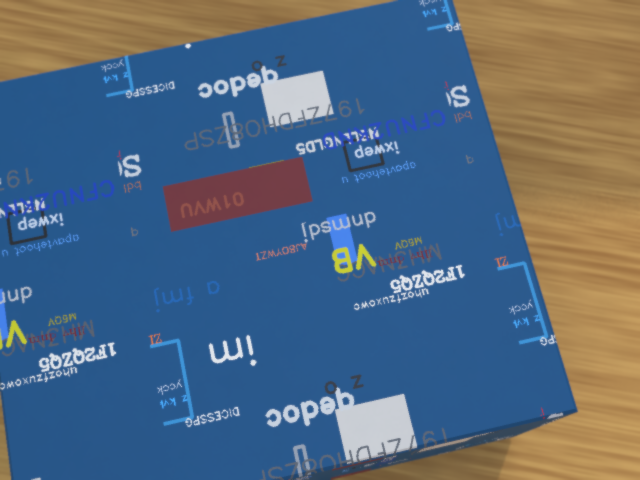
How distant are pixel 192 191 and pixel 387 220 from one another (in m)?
0.049

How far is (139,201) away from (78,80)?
0.038 meters

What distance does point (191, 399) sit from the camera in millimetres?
210

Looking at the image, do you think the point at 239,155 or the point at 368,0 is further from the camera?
the point at 368,0

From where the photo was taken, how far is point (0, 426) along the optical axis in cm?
28.5

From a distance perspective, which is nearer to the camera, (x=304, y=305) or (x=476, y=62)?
(x=304, y=305)

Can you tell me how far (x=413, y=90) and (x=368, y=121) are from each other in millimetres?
15

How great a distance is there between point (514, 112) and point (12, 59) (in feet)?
0.585

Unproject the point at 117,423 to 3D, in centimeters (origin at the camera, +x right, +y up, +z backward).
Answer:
(-4.7, -4.2, -20.9)

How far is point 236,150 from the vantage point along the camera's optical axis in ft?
0.748

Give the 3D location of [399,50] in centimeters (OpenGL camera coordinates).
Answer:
(2.1, 4.9, -23.6)

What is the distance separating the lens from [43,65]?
0.321m

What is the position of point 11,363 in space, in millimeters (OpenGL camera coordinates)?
(-73, -29, -213)

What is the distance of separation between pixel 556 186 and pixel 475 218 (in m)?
0.095

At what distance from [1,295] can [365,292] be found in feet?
0.287

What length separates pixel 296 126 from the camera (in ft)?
0.754

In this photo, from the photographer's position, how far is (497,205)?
0.733 feet

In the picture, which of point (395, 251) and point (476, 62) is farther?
point (476, 62)

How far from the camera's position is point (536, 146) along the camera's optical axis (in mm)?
311

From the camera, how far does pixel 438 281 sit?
8.59 inches

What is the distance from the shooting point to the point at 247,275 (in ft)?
0.718
